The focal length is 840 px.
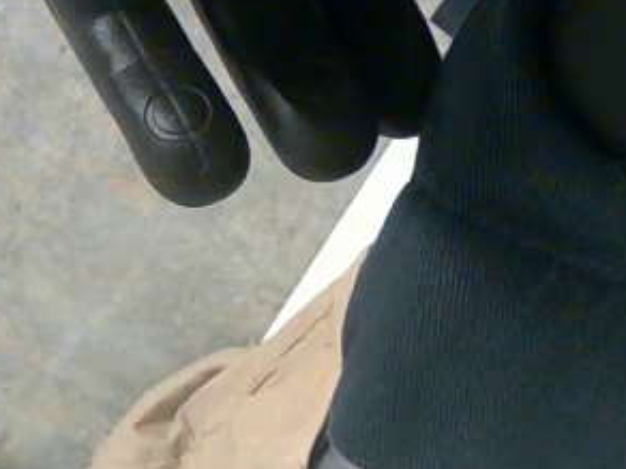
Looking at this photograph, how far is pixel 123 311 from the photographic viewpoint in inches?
27.88

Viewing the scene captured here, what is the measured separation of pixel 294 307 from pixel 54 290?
7.44 inches

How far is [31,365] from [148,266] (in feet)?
0.400

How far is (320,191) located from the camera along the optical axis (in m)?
0.701

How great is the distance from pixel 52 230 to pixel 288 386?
27.6cm

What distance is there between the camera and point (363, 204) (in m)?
0.662

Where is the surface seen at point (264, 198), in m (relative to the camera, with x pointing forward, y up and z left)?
(0.698, 0.030, 0.038)

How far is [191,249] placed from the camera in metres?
0.702

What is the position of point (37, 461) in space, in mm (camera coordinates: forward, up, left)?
(732, -185, 223)

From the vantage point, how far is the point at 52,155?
0.672 metres

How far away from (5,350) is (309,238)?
10.03 inches

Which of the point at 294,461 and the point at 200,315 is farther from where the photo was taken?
the point at 200,315

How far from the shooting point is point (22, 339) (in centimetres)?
70.5

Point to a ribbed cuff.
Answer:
[571,354]

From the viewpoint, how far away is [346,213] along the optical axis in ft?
2.294

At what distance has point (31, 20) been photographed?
64.5 centimetres
